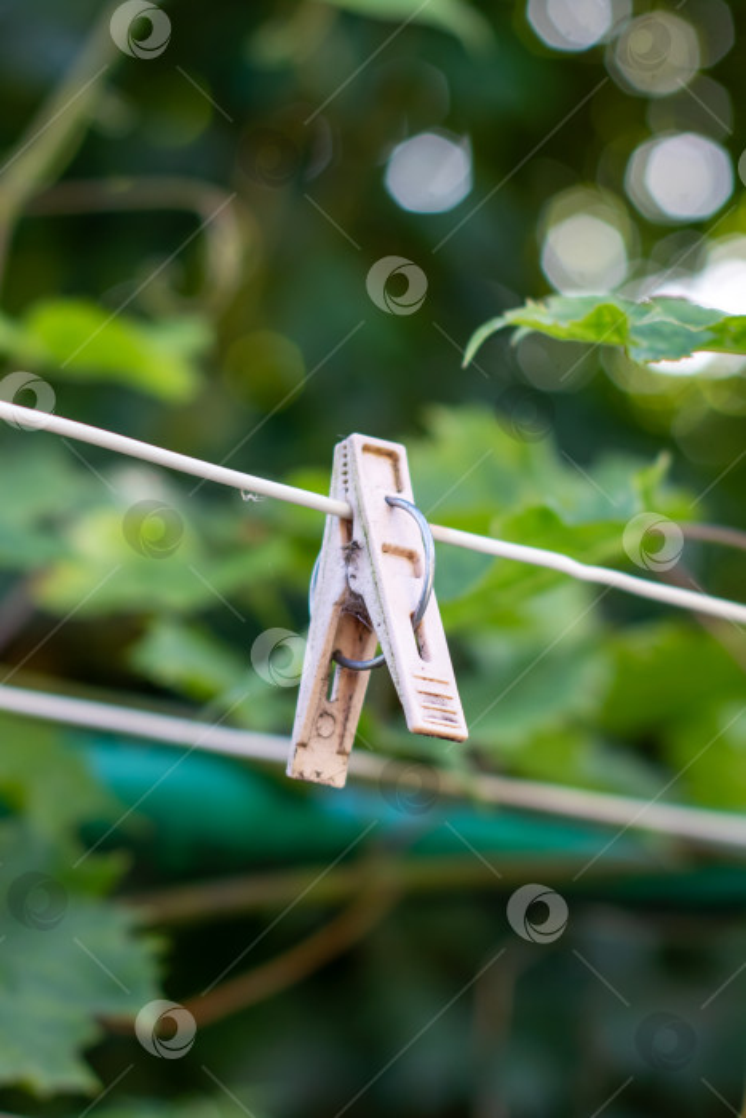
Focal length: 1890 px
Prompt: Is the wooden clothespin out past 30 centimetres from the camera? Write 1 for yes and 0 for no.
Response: 1

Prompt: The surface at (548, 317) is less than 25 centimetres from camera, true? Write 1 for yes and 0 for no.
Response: 0

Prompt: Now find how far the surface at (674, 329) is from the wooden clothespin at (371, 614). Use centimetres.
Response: 9.4 centimetres.

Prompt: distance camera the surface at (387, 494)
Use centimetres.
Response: 38.5 centimetres.

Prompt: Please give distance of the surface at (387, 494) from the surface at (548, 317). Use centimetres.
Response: 5.3 centimetres.

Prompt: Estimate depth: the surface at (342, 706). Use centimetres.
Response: 38.4 centimetres.

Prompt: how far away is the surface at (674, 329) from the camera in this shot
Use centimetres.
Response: 40.5 centimetres.

